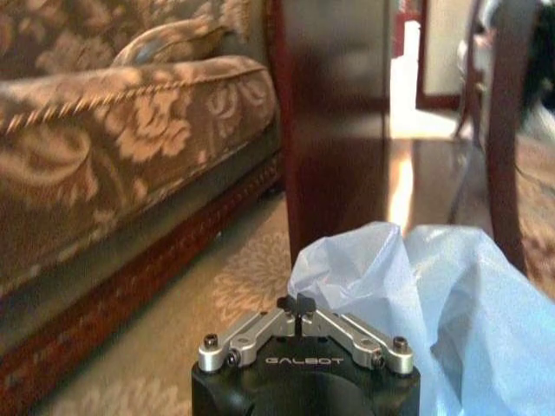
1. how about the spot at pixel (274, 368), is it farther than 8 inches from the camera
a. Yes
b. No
b.
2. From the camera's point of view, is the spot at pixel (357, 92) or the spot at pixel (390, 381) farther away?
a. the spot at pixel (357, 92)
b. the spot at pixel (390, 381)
a.
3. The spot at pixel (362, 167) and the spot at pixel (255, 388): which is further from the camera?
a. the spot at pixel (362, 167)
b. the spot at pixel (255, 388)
a.
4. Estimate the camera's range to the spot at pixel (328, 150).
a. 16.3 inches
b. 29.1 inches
b.
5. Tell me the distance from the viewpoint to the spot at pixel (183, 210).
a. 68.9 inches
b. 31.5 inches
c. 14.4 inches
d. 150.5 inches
b.
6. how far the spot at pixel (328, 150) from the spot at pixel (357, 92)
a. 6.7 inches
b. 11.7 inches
b.
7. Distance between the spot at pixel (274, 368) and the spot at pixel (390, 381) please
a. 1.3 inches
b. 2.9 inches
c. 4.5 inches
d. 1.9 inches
d.
